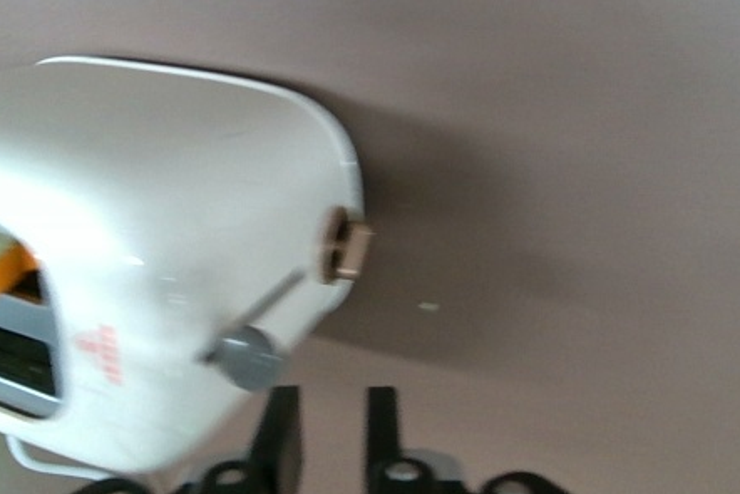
Query: Distance from the end of the fingers to the small tan knob seen at (345,247), please. Roughly is fine.
Result: 0.17 m.
